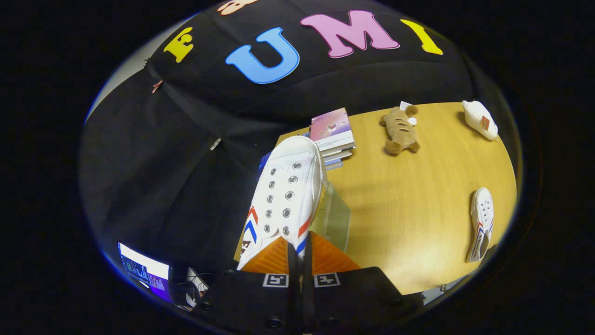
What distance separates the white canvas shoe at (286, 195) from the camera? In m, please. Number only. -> 0.143
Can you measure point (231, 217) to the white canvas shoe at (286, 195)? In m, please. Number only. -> 1.004
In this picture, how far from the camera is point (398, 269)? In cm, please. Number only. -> 23.7
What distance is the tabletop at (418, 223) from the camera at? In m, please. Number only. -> 0.282
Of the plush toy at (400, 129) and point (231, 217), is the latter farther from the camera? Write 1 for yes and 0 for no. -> 1
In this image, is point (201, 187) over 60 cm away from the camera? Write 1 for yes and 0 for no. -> 1
